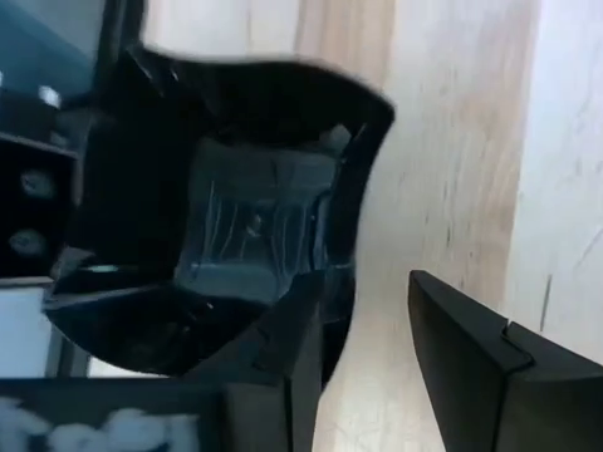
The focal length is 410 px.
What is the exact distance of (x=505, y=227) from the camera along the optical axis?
0.116 meters

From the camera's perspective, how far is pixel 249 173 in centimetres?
14.2

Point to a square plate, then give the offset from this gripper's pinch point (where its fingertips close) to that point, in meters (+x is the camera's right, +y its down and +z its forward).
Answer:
(233, 226), offset (-0.043, -0.018, 0.035)

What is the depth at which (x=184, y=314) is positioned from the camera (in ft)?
0.459

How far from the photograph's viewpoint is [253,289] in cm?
13.9

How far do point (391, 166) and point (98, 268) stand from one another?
3.92 inches

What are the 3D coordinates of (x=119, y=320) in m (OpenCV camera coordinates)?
(-0.056, 0.029, 0.131)

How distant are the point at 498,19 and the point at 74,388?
0.139 metres

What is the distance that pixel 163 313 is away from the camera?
138 millimetres

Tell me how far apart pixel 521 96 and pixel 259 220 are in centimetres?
9.1

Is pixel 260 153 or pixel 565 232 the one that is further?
pixel 260 153

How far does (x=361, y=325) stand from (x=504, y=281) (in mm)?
45

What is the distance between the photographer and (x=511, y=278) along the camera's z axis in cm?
11.5

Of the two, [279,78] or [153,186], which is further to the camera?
[153,186]

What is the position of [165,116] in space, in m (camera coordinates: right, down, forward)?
(-0.044, -0.036, 0.137)

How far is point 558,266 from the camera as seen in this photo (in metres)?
0.111

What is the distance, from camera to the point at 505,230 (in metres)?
0.116

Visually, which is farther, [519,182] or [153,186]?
[153,186]
